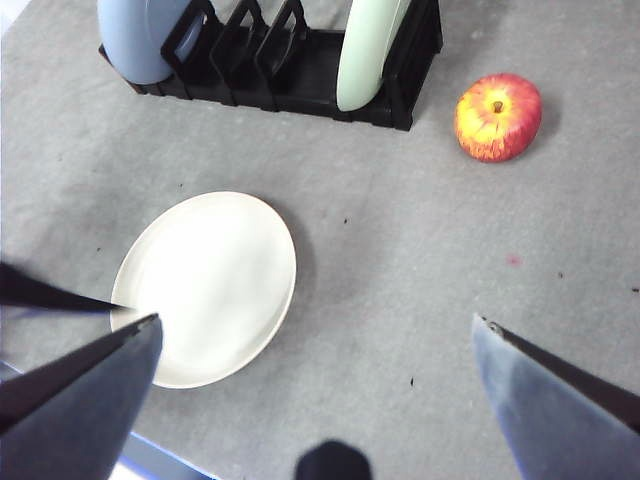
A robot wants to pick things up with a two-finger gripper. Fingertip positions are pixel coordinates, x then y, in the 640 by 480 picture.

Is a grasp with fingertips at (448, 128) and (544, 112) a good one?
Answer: Yes

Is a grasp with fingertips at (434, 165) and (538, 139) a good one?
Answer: No

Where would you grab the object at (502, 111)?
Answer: [[443, 126], [552, 121]]

